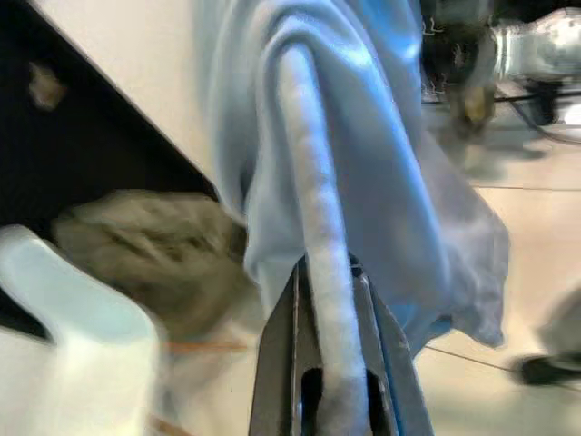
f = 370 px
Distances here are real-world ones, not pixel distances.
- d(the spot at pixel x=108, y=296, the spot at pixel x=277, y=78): 36.9 in
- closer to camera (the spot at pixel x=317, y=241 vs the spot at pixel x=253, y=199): the spot at pixel x=317, y=241
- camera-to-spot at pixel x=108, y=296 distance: 34.8 in
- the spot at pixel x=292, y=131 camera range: 3.2 in
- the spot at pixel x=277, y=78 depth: 3.5 in
